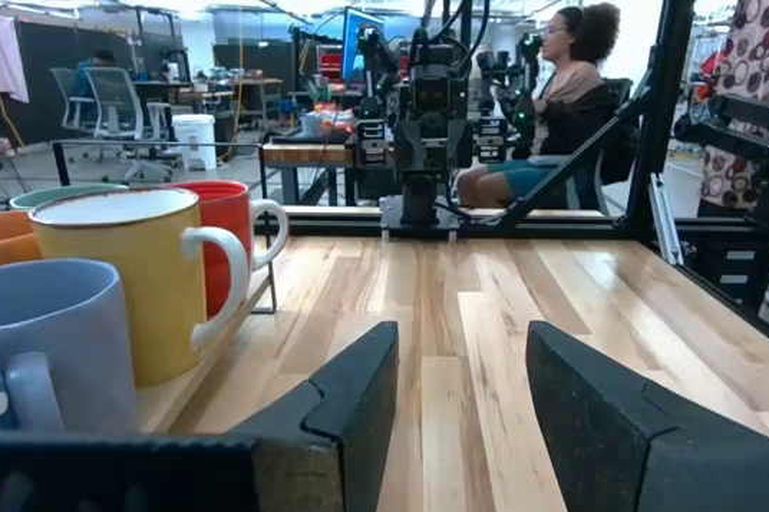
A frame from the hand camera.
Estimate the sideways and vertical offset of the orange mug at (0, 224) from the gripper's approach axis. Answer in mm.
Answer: 332 to the left, then 36 down
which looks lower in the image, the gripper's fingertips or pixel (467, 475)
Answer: pixel (467, 475)
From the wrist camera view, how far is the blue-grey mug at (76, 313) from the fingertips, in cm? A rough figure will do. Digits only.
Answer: 20
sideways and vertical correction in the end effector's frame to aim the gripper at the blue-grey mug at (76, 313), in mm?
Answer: 170 to the left, then 38 down
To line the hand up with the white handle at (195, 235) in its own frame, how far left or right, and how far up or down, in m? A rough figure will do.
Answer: 0.16 to the left, then 0.03 down
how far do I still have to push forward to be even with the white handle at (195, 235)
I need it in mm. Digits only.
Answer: 186
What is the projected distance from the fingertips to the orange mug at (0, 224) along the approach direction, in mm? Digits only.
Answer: 238
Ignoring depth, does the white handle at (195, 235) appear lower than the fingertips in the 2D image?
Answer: no
